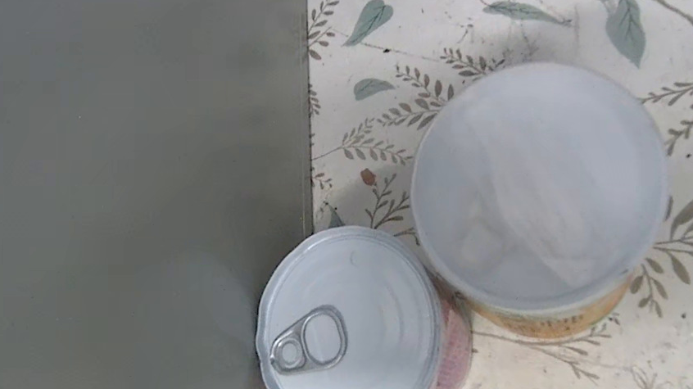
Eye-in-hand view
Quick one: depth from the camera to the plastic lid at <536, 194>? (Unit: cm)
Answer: 16.8
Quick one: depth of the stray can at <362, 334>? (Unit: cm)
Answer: 20.4
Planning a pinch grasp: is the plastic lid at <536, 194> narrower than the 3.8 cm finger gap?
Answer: no
